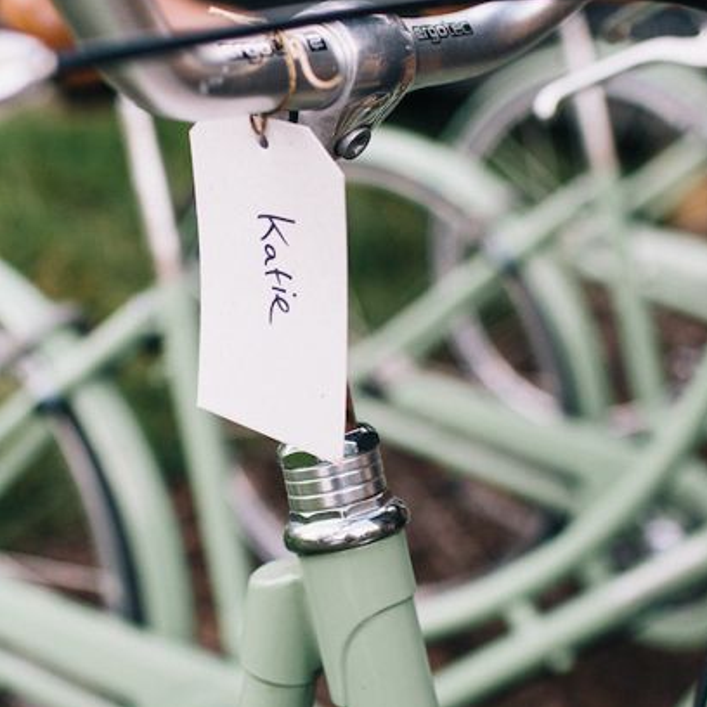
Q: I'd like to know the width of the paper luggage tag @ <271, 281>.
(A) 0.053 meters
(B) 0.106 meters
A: A
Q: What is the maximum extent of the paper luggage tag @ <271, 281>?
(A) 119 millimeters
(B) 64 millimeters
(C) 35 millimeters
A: A
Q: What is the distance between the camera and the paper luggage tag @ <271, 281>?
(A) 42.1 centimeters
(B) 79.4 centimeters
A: B
